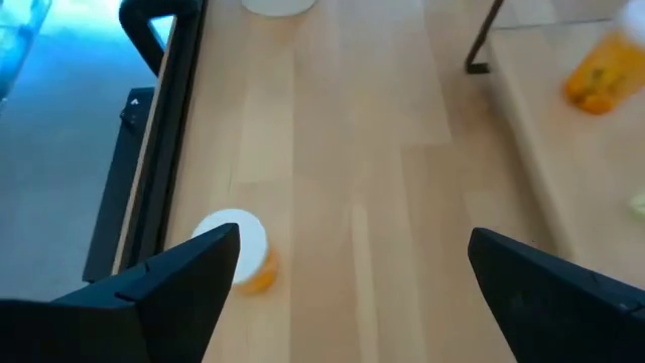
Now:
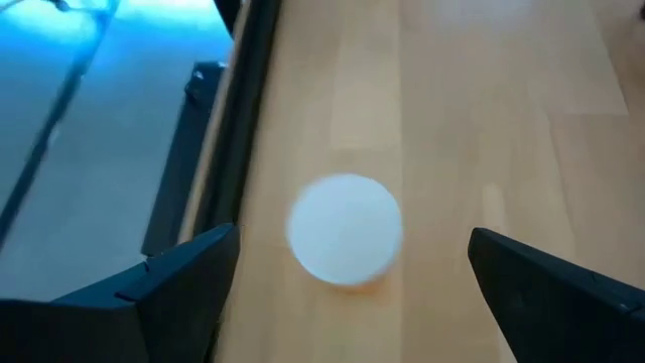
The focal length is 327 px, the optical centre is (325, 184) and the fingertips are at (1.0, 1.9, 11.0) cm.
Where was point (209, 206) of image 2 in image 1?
[134, 238]
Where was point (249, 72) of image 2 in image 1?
[169, 116]
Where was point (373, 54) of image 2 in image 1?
[273, 99]
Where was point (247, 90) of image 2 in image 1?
[167, 133]
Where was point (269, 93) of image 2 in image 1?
[188, 134]
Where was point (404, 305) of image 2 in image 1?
[290, 301]
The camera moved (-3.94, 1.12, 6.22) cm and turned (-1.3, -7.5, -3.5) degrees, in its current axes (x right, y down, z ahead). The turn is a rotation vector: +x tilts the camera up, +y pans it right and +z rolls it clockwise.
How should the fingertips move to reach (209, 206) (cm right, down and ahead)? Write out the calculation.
Same point in image 1: (134, 238)
Lens distortion: small
Without the rotation = (134, 238) rotated by (1.3, 7.5, 3.5) degrees = (186, 217)
Shift in x = 186 - 209 = -23 px
Pixels from centre = 186 - 325 = -139 px
Depth = (focal length × move right - pixels from centre × move ahead) / shift = (327 × (-3.94) - (-139) × 6.22) / (-23) = (-1288.38 - (-864.58)) / (-23) = -423.8 / (-23) = 18.4 cm
Right of the camera = (x - centre x) × depth / focal length = (209 - 325) × 18.4 / 327 = -6.5 cm
Down from the camera = (y - centre y) × depth / focal length = (206 - 184) × 18.4 / 327 = 1.2 cm
From the fingertips = (right, down, depth) - fingertips = (-6.5, 1.2, 18.4) - (1.0, 1.9, 11.0) = (-7.5, -0.7, 7.4) cm
Is that point where the fingertips would close? no
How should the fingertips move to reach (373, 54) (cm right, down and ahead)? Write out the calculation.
Same point in image 1: (273, 99)
Lens distortion: small
Without the rotation = (273, 99) rotated by (1.3, 7.5, 3.5) degrees = (321, 90)
Shift in x = 321 - 373 = -52 px
Pixels from centre = 321 - 325 = -4 px
Depth = (focal length × move right - pixels from centre × move ahead) / shift = (327 × (-3.94) - (-4) × 6.22) / (-52) = (-1288.38 - (-24.88)) / (-52) = -1263.5 / (-52) = 24.3 cm
Right of the camera = (x - centre x) × depth / focal length = (373 - 325) × 24.3 / 327 = 3.6 cm
Down from the camera = (y - centre y) × depth / focal length = (54 - 184) × 24.3 / 327 = -9.7 cm
From the fingertips = (right, down, depth) - fingertips = (3.6, -9.7, 24.3) - (1.0, 1.9, 11.0) = (2.6, -11.6, 13.3) cm
Is that point where the fingertips would close? no
